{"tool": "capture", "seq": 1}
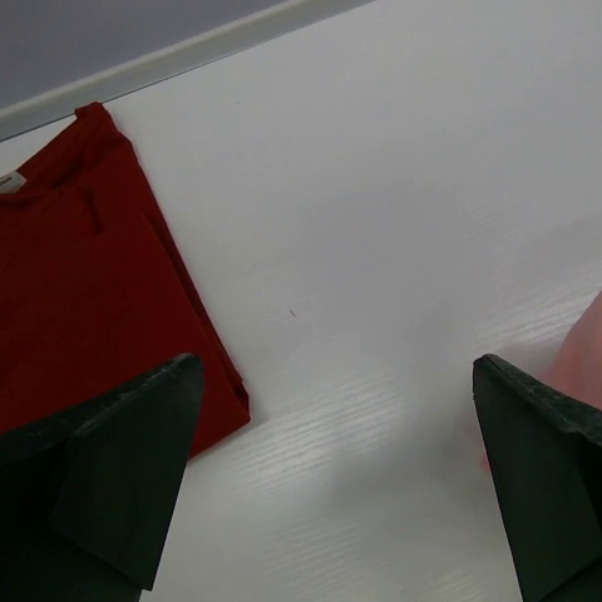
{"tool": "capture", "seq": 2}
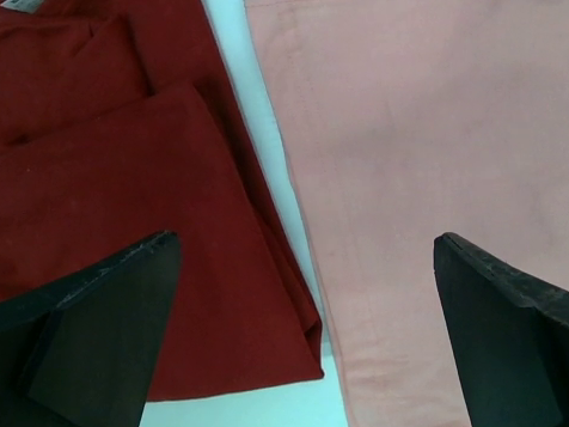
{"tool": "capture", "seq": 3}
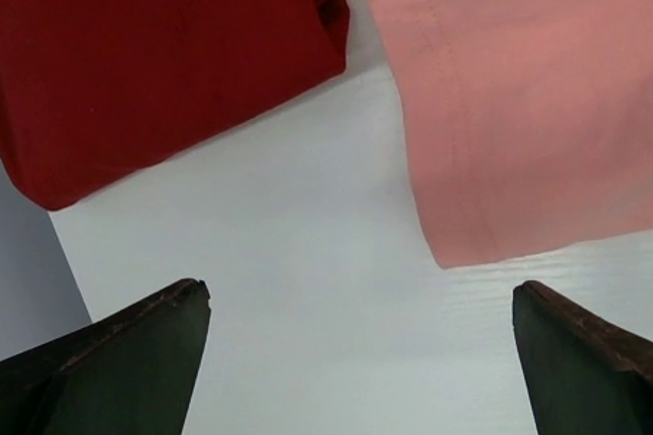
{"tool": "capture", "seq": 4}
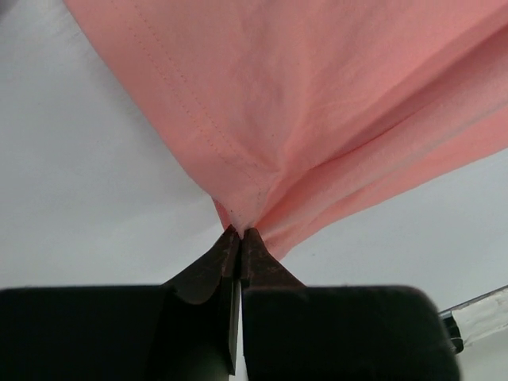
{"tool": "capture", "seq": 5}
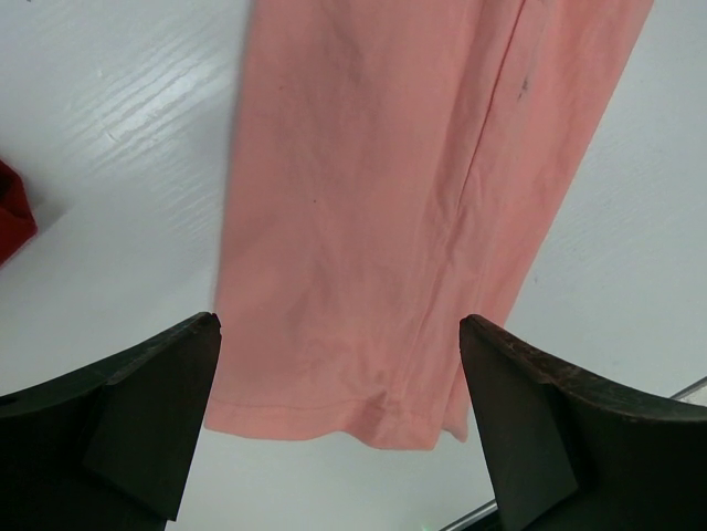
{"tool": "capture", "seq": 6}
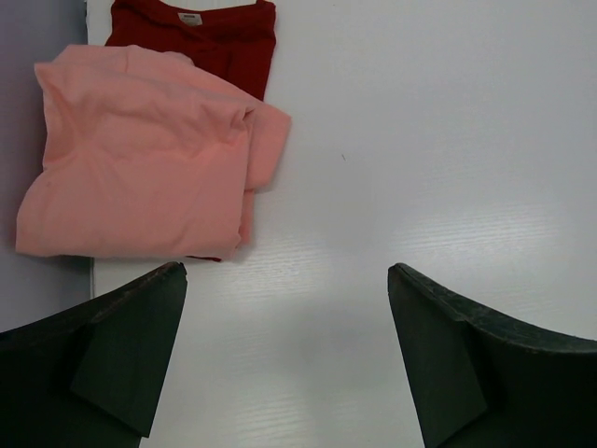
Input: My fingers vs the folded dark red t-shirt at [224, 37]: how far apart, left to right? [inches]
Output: left: 3.2 inches
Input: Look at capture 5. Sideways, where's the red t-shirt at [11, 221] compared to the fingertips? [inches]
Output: left: 5.6 inches
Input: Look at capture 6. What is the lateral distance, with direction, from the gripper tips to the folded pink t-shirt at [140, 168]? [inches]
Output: left: 5.6 inches
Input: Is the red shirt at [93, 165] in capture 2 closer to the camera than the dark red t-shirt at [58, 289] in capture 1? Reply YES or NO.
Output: YES
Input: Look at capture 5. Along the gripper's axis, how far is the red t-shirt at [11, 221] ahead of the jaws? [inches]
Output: 2.1 inches
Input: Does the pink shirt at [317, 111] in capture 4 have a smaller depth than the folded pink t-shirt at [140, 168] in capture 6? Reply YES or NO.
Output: YES
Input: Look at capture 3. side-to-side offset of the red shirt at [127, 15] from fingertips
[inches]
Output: left: 3.9 inches
